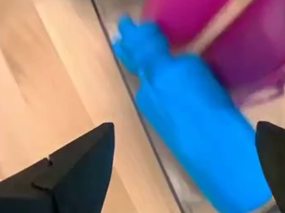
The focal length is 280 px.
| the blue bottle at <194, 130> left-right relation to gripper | right |
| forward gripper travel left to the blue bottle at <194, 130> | 0.10 meters |
